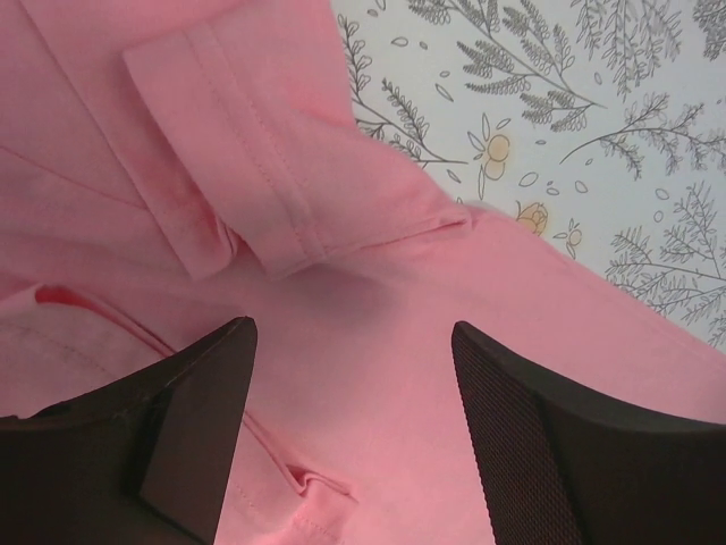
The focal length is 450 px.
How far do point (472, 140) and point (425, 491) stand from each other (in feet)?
0.55

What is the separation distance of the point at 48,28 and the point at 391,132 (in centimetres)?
10.2

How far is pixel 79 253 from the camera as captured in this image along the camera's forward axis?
0.13m

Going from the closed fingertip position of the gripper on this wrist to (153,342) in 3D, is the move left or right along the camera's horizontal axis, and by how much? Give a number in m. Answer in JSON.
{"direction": "left", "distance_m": 0.064}

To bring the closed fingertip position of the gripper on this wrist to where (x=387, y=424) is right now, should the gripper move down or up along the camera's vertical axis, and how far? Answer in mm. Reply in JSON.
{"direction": "down", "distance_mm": 47}

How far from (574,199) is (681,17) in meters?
0.09

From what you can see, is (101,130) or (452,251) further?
(452,251)

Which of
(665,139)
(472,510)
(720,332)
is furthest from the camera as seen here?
(720,332)

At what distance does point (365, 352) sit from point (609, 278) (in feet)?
0.44

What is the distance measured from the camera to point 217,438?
0.11 m

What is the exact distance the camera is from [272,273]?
145mm

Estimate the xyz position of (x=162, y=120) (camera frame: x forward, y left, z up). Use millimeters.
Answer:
(117, 51, 41)

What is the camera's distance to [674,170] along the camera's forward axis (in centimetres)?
21.7

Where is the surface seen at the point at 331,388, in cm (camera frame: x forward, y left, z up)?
(18.0, 0.9, -4.5)

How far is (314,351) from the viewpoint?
0.563 feet

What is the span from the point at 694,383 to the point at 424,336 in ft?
0.72

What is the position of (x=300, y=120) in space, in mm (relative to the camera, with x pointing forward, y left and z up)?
(129, 16, 45)

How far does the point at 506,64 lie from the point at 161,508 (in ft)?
0.57

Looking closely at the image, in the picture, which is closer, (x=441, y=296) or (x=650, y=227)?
(x=441, y=296)

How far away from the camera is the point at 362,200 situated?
0.468 ft

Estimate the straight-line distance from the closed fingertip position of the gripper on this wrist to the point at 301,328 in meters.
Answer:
0.03

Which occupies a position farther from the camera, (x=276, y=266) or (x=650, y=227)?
(x=650, y=227)

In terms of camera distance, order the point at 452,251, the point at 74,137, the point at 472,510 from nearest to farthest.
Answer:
1. the point at 74,137
2. the point at 452,251
3. the point at 472,510

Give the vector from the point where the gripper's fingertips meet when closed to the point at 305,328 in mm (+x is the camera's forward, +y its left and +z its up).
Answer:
(18, 17, -1)

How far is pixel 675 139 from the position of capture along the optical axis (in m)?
0.21

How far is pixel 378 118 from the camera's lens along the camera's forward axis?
0.15 meters

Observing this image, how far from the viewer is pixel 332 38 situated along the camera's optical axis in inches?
5.06
